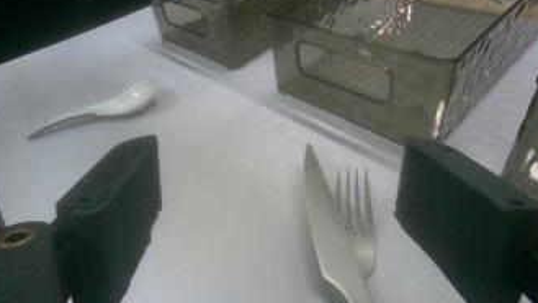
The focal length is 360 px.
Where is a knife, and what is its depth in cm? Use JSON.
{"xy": [339, 267], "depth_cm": 18.2}
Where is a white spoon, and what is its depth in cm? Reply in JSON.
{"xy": [128, 104], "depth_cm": 35.0}
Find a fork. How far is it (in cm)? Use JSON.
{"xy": [358, 225], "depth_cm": 21.5}
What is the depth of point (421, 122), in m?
0.24
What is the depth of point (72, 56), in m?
0.47
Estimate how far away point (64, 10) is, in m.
1.00
